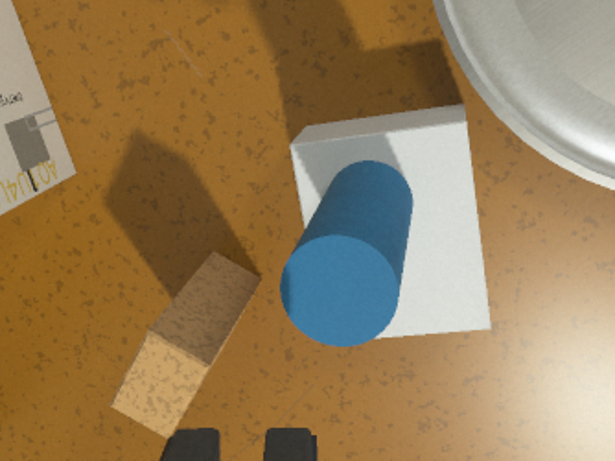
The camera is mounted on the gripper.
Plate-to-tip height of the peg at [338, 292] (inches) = 2.5
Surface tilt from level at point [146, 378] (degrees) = 0
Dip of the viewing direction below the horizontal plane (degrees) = 69
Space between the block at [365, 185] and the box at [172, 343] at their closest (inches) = 0.9
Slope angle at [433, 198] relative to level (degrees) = 0
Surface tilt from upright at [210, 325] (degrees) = 0
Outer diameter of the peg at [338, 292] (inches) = 0.9
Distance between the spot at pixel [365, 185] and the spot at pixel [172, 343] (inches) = 2.6
